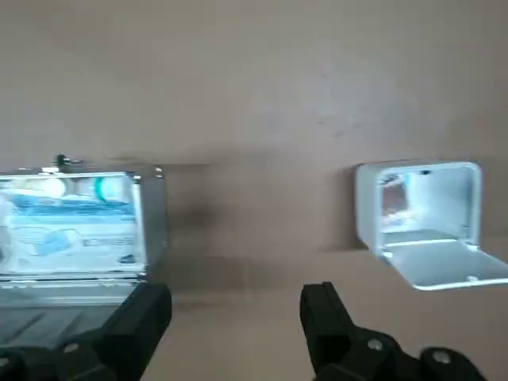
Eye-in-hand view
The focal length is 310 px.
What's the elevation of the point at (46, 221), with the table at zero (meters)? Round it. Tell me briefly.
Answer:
Measured up from the table, the point at (46, 221) is at 0.06 metres.
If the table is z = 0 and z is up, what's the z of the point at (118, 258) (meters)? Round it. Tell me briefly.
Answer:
The point at (118, 258) is 0.04 metres above the table.
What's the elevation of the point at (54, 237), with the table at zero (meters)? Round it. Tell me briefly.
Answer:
The point at (54, 237) is 0.06 metres above the table.
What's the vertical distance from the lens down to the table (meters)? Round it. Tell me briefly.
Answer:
The camera is 0.54 metres above the table.
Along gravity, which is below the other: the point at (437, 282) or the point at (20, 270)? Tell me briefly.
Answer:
The one that's lower is the point at (20, 270).
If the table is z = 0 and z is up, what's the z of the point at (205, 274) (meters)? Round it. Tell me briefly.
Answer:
Relative to the table, the height of the point at (205, 274) is 0.00 metres.
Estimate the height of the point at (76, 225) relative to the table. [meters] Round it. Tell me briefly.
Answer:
The point at (76, 225) is 0.06 metres above the table.
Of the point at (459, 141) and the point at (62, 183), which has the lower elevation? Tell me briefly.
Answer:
Of the point at (459, 141) and the point at (62, 183), the point at (459, 141) is lower.
